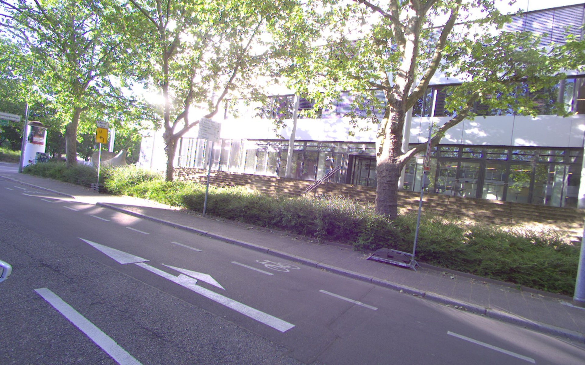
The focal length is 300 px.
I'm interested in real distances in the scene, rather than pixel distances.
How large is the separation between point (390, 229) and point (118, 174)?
43.8ft

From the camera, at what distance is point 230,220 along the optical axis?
10818mm

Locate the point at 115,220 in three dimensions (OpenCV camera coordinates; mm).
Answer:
(-5354, 862, 9007)

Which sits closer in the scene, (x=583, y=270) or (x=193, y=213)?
(x=583, y=270)

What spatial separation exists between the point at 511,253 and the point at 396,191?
3.03 meters

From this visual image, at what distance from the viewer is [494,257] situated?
6.83 meters

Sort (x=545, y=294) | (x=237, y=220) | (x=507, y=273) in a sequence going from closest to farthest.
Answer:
(x=545, y=294) < (x=507, y=273) < (x=237, y=220)

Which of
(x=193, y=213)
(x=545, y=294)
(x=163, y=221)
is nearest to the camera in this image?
(x=545, y=294)

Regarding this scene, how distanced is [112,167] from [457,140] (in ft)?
68.8

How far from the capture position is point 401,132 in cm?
867

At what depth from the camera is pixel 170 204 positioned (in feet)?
41.8

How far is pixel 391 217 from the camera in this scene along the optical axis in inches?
335

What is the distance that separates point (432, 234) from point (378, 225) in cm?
143

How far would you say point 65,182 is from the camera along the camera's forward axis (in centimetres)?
1801

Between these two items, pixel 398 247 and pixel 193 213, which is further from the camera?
pixel 193 213

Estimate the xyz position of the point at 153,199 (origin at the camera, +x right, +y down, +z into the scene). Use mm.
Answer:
(-6250, 402, 13392)

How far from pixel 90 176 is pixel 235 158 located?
23.8 metres

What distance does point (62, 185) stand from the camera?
16.9 metres

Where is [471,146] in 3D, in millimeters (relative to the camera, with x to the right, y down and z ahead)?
(10876, -2588, 18437)

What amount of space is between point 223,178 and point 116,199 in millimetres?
8974

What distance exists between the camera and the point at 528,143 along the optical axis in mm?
16770

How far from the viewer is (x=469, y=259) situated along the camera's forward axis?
23.3ft

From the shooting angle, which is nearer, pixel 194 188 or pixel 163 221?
pixel 163 221
